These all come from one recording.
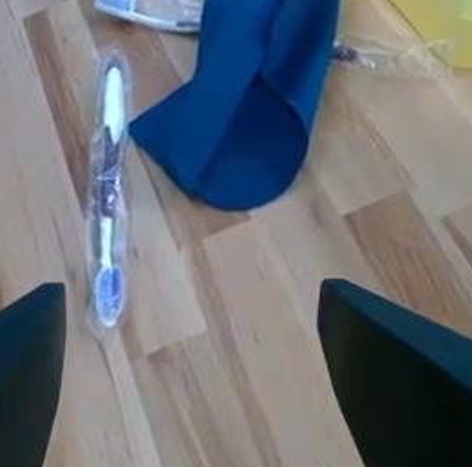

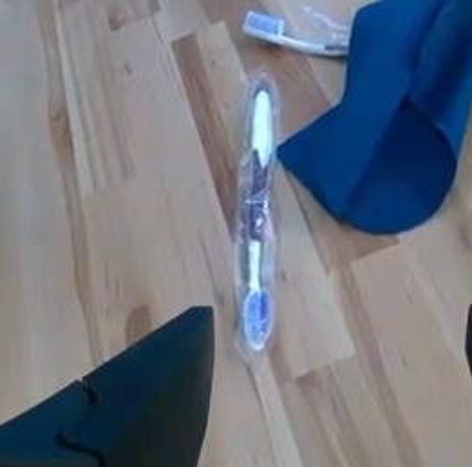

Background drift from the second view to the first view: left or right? left
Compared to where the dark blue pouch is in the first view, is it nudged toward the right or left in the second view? right
